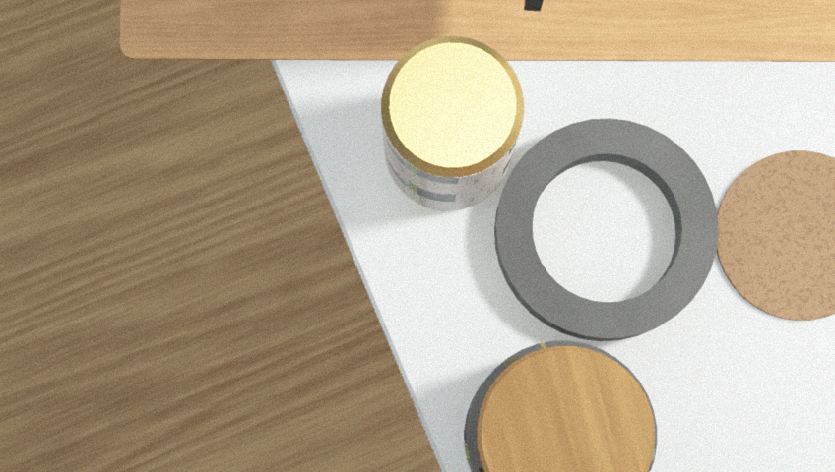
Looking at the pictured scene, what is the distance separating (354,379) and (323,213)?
16.6 centimetres

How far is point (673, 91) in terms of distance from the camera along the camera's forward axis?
971mm

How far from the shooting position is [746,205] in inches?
37.80

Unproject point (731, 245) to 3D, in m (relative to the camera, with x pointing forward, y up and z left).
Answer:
(0.958, -0.005, -0.162)

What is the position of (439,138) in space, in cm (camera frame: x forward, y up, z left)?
(84.4, 4.5, -1.0)

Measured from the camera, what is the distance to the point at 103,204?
182.2cm

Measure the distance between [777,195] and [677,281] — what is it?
0.247 ft

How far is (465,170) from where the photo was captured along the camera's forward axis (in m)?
0.844

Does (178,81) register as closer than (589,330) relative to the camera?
No

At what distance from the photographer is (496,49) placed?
971 mm

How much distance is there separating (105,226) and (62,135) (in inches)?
4.00

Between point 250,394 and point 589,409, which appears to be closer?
point 589,409

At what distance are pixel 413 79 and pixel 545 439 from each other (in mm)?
177

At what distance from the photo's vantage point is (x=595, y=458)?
85.2cm

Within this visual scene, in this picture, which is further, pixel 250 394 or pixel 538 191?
pixel 250 394

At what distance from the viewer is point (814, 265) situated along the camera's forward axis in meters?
0.956

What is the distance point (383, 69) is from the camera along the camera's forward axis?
38.29 inches
